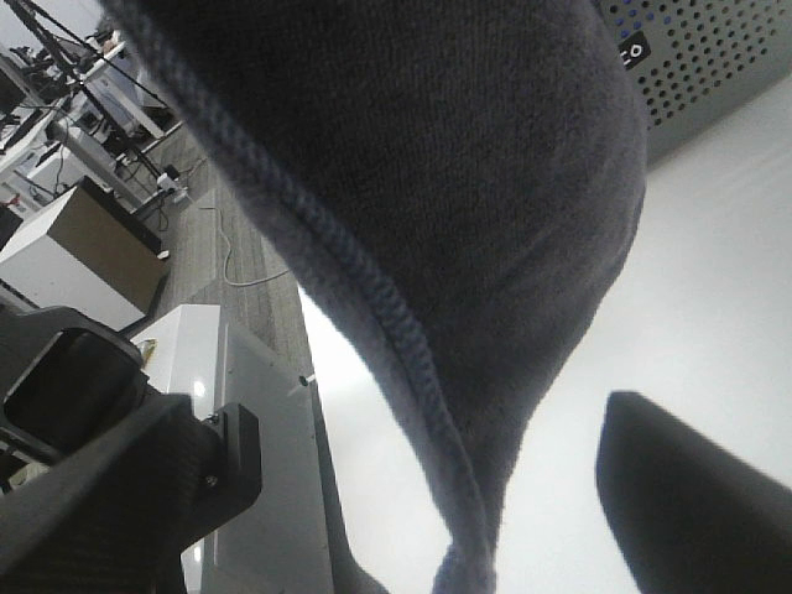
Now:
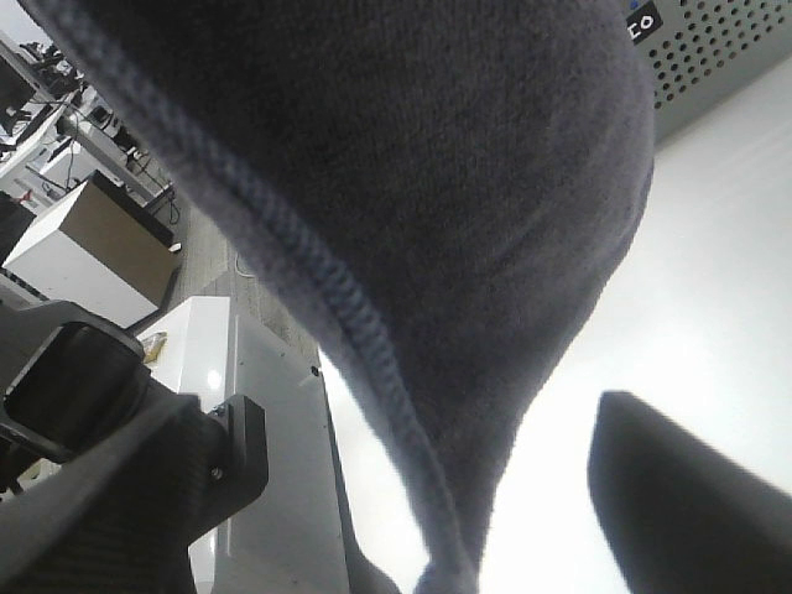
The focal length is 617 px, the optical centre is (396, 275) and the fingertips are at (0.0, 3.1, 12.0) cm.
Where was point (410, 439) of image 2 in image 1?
[443, 435]
